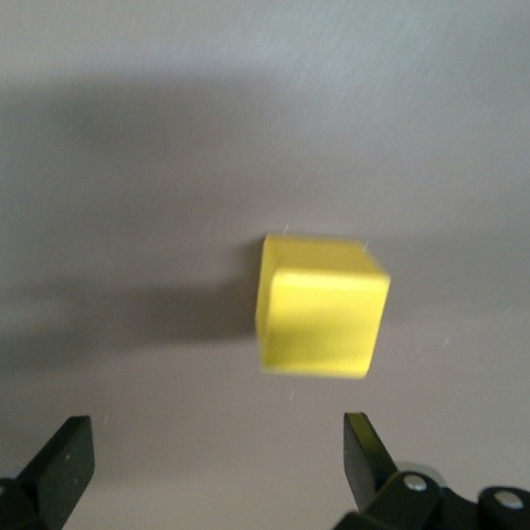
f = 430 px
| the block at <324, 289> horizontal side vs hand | right |
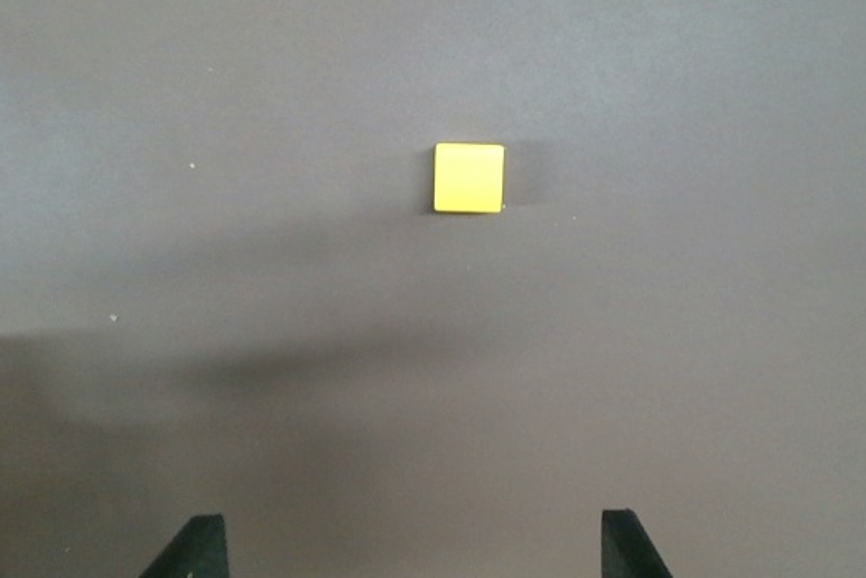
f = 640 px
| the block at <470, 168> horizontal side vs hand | right |
